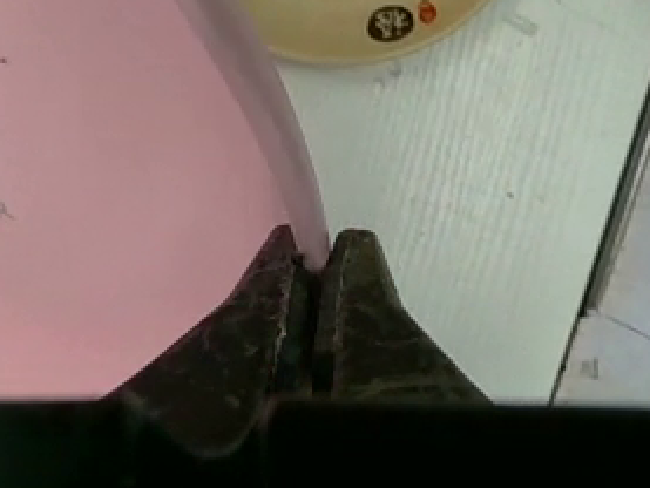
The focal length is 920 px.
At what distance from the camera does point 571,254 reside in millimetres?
369

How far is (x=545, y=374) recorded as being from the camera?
1.234ft

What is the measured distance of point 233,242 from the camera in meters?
0.161

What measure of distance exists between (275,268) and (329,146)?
23.8 centimetres

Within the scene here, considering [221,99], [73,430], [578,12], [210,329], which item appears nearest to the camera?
[73,430]

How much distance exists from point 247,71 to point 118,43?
36mm

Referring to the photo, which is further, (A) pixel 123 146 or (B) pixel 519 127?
(B) pixel 519 127

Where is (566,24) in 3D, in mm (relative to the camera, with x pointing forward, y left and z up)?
(354, -96, 87)

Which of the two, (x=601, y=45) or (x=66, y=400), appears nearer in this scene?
(x=66, y=400)

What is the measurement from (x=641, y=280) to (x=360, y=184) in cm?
12.1

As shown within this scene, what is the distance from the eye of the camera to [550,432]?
3.5 cm

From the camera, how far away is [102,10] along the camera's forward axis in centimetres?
14.1

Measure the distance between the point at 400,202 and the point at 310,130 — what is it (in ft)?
0.148

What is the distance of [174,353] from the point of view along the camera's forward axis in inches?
3.77

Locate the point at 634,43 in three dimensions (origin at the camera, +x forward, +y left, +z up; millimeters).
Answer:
(357, -124, 80)

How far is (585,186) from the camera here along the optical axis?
1.197 ft

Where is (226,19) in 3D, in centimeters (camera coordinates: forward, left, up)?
(11.7, 1.3, 2.9)

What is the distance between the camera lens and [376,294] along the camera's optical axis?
0.371 ft

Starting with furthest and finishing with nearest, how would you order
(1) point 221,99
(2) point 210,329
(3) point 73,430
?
1. (1) point 221,99
2. (2) point 210,329
3. (3) point 73,430

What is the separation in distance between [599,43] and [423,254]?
0.109 meters

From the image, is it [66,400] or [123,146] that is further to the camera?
[123,146]

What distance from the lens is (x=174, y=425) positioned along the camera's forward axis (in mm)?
76

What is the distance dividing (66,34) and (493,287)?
0.824ft
